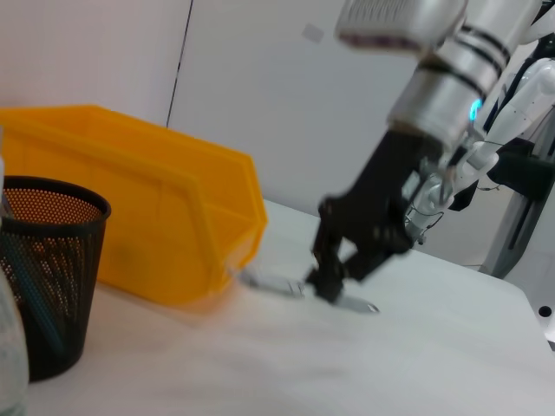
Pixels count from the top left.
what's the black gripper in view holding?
a thin silvery pen-like object

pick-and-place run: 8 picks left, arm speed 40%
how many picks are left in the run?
8 picks

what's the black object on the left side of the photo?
a mesh cup

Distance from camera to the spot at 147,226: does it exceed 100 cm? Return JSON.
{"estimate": false}

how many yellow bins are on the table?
one

